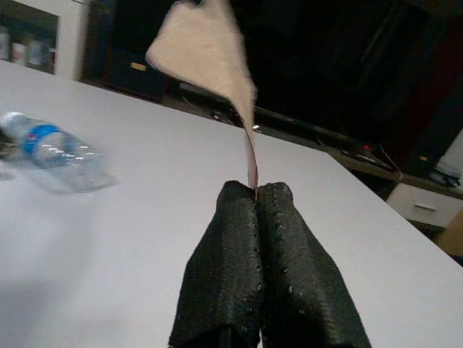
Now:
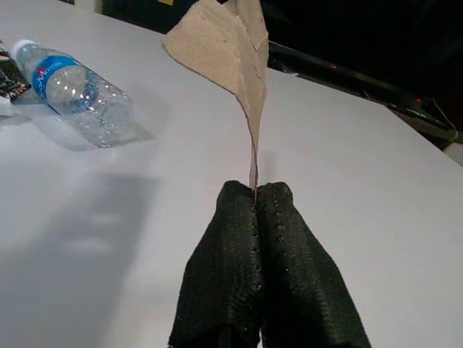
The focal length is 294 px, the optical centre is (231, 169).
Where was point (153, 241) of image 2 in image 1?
[118, 260]
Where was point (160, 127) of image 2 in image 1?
[128, 176]
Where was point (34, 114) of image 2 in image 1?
[22, 168]
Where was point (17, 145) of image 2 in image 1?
[10, 193]
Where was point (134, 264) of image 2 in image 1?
[103, 276]
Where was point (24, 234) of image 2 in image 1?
[18, 257]
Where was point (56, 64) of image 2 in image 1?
[41, 131]
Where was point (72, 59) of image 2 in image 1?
[55, 126]
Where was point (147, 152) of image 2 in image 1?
[116, 196]
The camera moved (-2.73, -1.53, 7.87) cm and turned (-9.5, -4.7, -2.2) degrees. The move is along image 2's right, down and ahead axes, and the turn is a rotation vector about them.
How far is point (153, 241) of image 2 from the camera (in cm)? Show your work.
Match in image 1: (118, 260)
Lens distortion: small
Corrected for the turn = (118, 260) rotated by (9.5, 4.7, 2.2) degrees = (146, 203)
Parallax in y = 203 - 241 = -38 px
Pixels from centre = 203 - 169 = 34 px
Depth = (focal length · move down - pixels from centre · move ahead) / parallax = (294 · (-1.53) - 34 · 7.87) / (-38) = (-449.82 - 267.58) / (-38) = -717.4 / (-38) = 18.9 cm
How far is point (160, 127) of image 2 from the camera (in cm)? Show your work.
Match in image 1: (128, 176)
Lens distortion: small
Corrected for the turn = (128, 176) rotated by (9.5, 4.7, 2.2) degrees = (154, 124)
Parallax in x = 154 - 160 = -6 px, too small to triangulate
Estimated depth ≈ 32.2 cm
